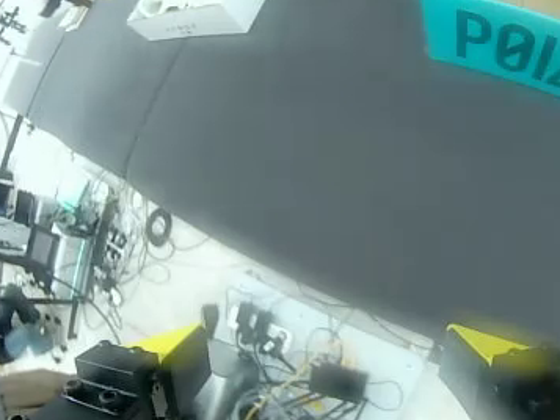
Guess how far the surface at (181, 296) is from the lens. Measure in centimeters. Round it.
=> 157 centimeters.
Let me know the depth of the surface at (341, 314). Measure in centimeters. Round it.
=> 110 centimeters.
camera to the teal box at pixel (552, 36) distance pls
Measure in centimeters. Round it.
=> 25 centimeters.
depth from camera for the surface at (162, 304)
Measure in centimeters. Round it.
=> 162 centimeters.
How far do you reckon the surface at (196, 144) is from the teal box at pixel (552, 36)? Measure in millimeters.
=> 611 millimeters.
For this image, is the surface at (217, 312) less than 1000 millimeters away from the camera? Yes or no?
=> No.
